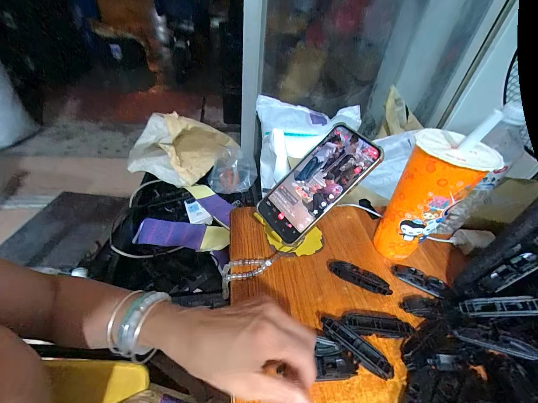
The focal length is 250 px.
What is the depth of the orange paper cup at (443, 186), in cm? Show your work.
Edge pixels: (373, 240), (502, 116)
Real size parallel to the image plane: about 24.5 cm
Apparent size = sqrt((502 - 373)^2 + (240 - 116)^2) = 179 px
Depth = focal length * real size / apparent size = 250 * 24.5 / 179 = 34.2 cm
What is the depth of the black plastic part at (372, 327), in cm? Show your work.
Edge pixels: (340, 320), (413, 328)
Real size parallel to the image plane: about 8.7 cm
Apparent size = sqrt((413 - 340)^2 + (328 - 320)^2) = 73 px
Depth = focal length * real size / apparent size = 250 * 8.7 / 73 = 29.8 cm
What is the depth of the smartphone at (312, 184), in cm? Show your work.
Edge pixels: (271, 228), (365, 137)
Real size parallel to the image plane: about 17.4 cm
Apparent size = sqrt((365 - 271)^2 + (228 - 137)^2) = 131 px
Depth = focal length * real size / apparent size = 250 * 17.4 / 131 = 33.2 cm
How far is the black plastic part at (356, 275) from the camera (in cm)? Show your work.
Edge pixels: (327, 262), (392, 291)
Real size parallel to the image plane: about 9.8 cm
Apparent size = sqrt((392 - 327)^2 + (291 - 262)^2) = 71 px
Depth = focal length * real size / apparent size = 250 * 9.8 / 71 = 34.5 cm
